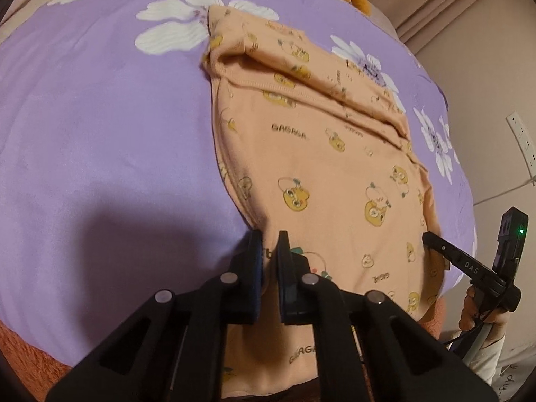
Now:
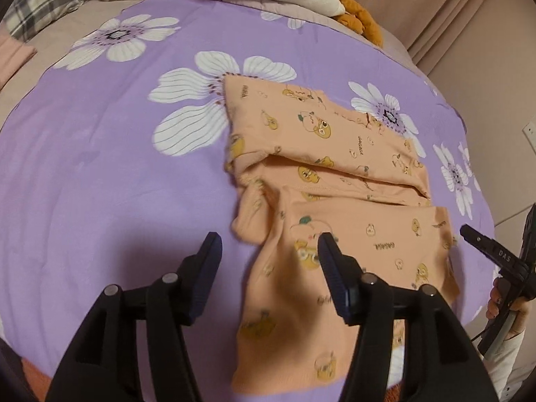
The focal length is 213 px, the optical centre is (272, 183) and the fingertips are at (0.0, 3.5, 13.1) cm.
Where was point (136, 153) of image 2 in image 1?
[117, 51]
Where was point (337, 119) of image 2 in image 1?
[316, 53]
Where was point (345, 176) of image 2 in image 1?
[322, 95]
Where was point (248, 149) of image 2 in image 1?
[225, 41]
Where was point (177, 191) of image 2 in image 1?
[151, 77]
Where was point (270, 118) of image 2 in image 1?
[250, 33]
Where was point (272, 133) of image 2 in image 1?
[250, 39]
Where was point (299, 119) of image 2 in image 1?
[278, 43]
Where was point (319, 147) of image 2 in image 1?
[297, 62]
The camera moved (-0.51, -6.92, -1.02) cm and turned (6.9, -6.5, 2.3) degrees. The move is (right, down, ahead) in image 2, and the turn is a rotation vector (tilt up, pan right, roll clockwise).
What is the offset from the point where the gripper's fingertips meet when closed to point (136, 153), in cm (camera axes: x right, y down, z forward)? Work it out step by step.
Same point in image 1: (117, 51)
Lens distortion: too large to triangulate
Depth by eye ≈ 16.0 cm
Right of the camera ≈ -12.1 cm
Down from the camera ≈ -2.7 cm
Offset = (right, down, depth) - fingertips = (-12.1, -2.7, 16.0) - (0.0, 3.5, 13.1) = (-12.1, -6.2, 2.9) cm
Would closing now pinch that exact spot? no
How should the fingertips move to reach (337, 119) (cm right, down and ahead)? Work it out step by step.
Same point in image 1: (316, 53)
Lens distortion: too large to triangulate
Depth by eye ≈ 28.8 cm
Right of the camera ≈ 9.4 cm
Down from the camera ≈ -9.2 cm
Offset = (right, down, depth) - fingertips = (9.4, -9.2, 28.8) - (0.0, 3.5, 13.1) = (9.4, -12.7, 15.7) cm
Would closing now pinch that exact spot? no
